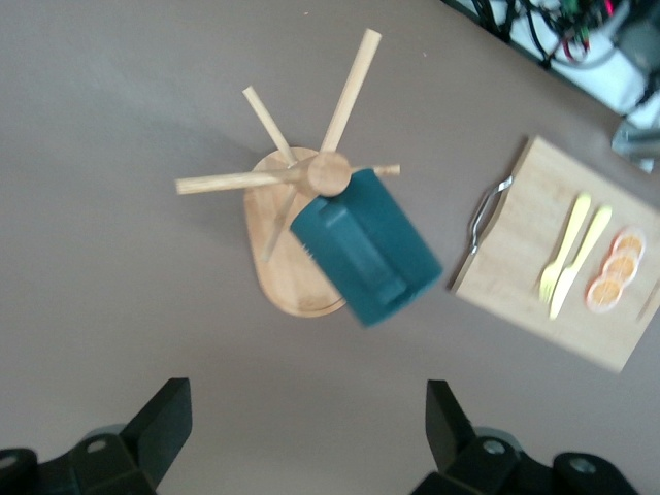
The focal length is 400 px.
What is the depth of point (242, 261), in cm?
51.1
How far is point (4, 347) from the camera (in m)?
0.477
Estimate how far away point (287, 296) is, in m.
0.520
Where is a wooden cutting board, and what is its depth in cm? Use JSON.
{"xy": [498, 278], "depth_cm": 56.3}
